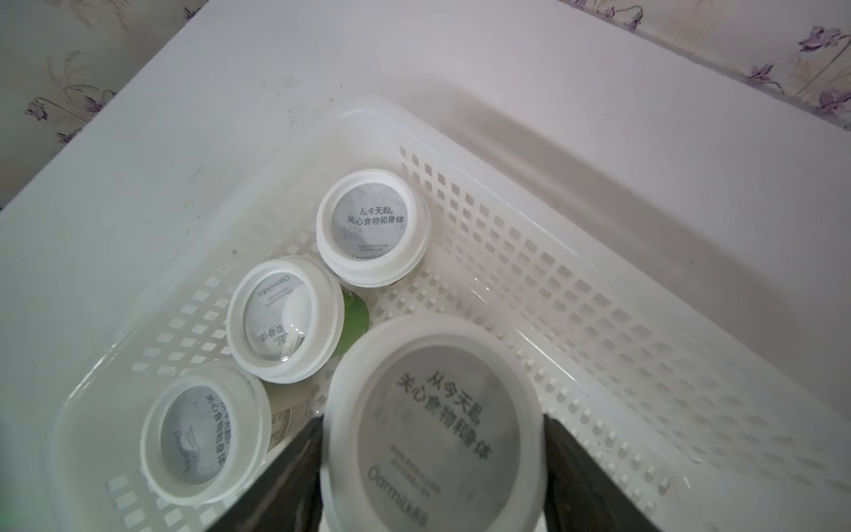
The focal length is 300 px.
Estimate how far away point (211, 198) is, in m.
0.316
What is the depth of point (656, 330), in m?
0.145
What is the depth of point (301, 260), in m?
0.186
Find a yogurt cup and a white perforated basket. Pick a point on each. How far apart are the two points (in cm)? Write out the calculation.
Yogurt cup: at (373, 217), depth ≈ 18.6 cm
White perforated basket: at (722, 447), depth ≈ 16.5 cm
Difference in the image plane ≈ 23.2 cm
Depth difference = 18.6 - 16.5 = 2.1 cm
Distance = √(difference in the image plane² + depth difference²) = √(23.2² + 2.1²) = 23.3 cm
